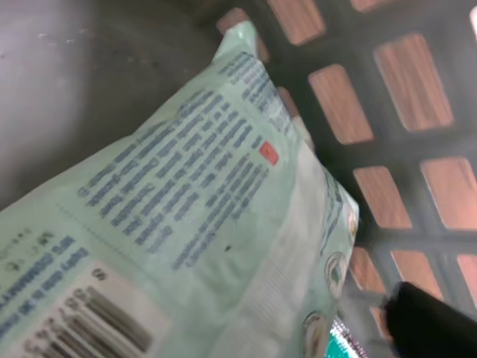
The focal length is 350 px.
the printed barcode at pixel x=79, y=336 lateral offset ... Left 27 mm
